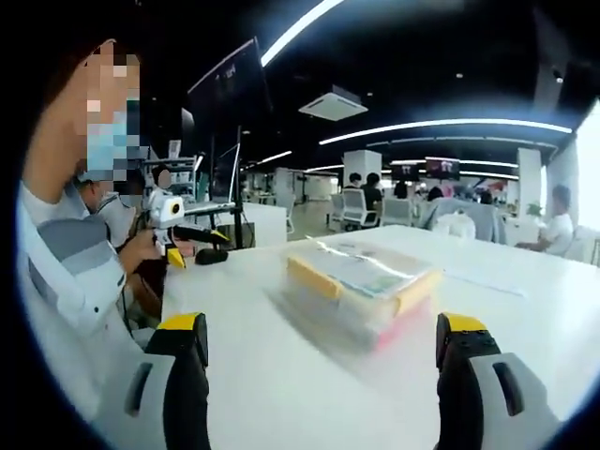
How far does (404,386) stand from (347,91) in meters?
3.666

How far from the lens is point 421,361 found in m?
0.179

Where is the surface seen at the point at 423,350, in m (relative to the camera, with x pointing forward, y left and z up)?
(0.199, -0.136, -0.159)

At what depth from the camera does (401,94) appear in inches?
103.45

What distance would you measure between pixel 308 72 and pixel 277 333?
10.442 feet

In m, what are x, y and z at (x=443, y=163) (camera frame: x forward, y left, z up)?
(2.717, -2.071, 1.085)

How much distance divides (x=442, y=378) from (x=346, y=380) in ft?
0.470

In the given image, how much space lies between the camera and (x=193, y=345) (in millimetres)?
65

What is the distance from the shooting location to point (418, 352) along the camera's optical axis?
0.197m

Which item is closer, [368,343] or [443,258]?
[368,343]

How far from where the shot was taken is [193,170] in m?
3.815

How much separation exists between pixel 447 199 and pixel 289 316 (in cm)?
131.7

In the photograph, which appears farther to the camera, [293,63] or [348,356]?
[293,63]

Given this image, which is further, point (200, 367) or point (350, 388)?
point (350, 388)

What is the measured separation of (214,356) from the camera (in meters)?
0.182

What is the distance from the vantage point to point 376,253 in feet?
1.062

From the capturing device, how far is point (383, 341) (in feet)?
0.747
